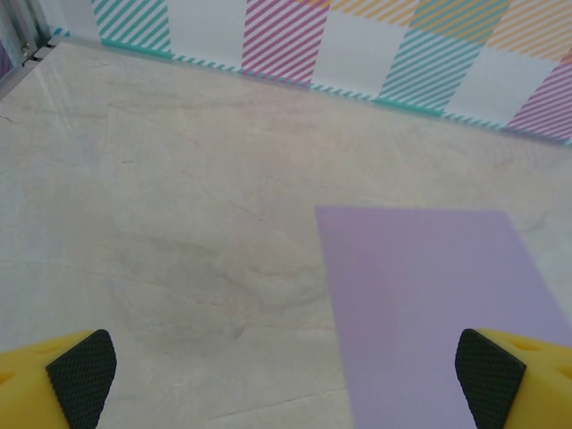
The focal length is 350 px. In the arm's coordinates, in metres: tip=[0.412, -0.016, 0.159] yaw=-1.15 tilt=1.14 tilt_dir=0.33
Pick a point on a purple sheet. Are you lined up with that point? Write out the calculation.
Purple sheet: at (417, 276)
Going straight down, the gripper lands at: (238, 428)
Gap right in the picture ≈ 0.136 m
Gap up in the picture ≈ 0.107 m
Picture right, in the arm's axes = (cos(yaw), sin(yaw)) = (cos(-1.15), sin(-1.15)) = (0.408, -0.913)
Picture up, in the arm's axes = (-sin(yaw), cos(yaw)) = (0.913, 0.408)
Move = gap right · picture right + gap up · picture up = 0.136 · (0.408, -0.913) + 0.107 · (0.913, 0.408) = (0.153, -0.081) m
Goal = tip + move = (0.412, -0.016) + (0.153, -0.081) = (0.565, -0.097) m
Distance to move = √(0.153² + (-0.081)²) = 0.173 m
Lined up (within 0.02 m)? 0.173 ≥ 0.02, so no
